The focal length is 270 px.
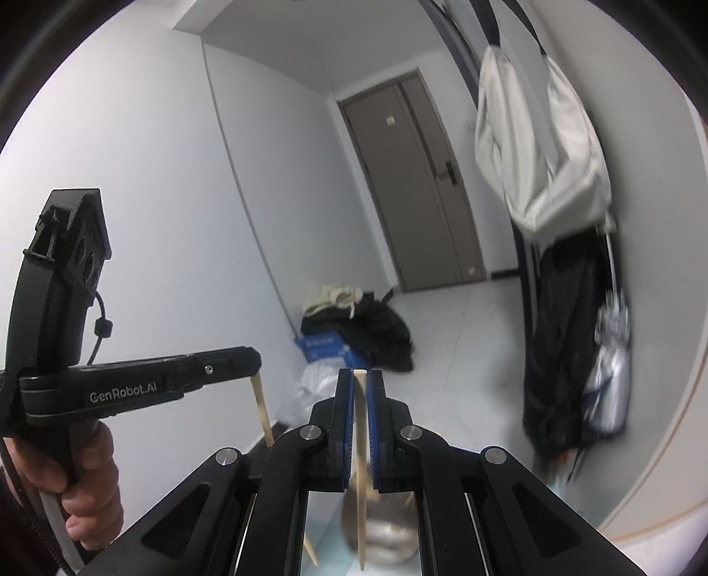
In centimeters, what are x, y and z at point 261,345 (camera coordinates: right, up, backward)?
(-48.5, -18.7, -126.1)

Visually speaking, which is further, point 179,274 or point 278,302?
point 278,302

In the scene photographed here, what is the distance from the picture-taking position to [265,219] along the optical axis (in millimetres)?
1371

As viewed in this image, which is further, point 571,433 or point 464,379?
point 464,379

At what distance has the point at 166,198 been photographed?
0.861 meters

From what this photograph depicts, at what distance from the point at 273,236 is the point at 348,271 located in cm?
76.2

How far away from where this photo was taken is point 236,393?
1097 millimetres

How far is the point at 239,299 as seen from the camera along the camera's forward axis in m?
1.181

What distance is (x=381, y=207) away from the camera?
244.8 centimetres

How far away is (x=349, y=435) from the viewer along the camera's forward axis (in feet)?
0.264

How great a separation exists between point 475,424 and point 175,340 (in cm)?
122.6

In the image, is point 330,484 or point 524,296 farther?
point 524,296

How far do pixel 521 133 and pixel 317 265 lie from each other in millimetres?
1546

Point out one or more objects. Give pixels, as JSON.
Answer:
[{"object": "metal cup", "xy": [394, 536]}]

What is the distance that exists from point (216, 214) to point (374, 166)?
168.4cm

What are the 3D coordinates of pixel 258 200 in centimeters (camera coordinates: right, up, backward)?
(-56.1, 57.8, -133.4)

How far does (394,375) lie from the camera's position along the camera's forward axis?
1472 mm

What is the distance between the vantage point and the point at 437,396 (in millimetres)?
1188
